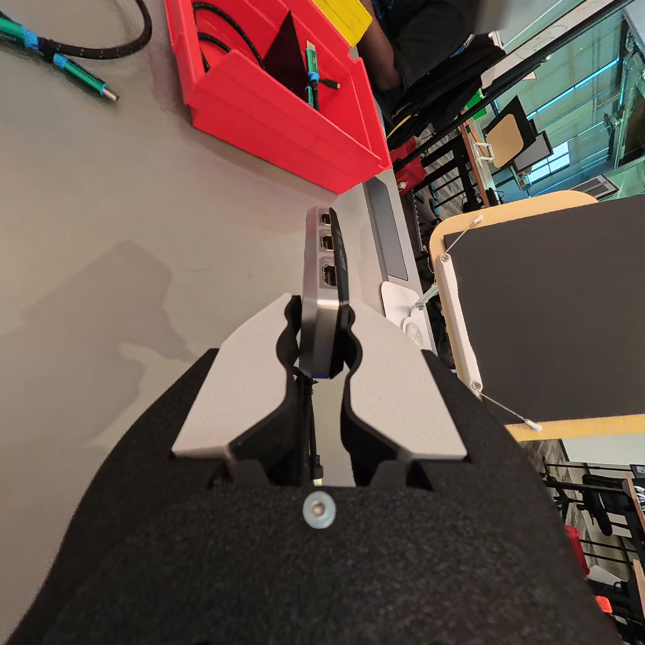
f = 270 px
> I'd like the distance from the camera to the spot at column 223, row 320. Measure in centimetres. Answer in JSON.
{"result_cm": 27.3}
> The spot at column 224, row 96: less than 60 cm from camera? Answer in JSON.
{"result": true}
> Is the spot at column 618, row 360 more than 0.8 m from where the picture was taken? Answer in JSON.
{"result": false}
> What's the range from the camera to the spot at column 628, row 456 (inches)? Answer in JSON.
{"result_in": 179.2}
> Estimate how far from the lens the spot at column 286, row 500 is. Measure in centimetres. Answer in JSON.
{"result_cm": 5.0}
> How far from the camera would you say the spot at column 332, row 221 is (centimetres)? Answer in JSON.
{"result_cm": 13.9}
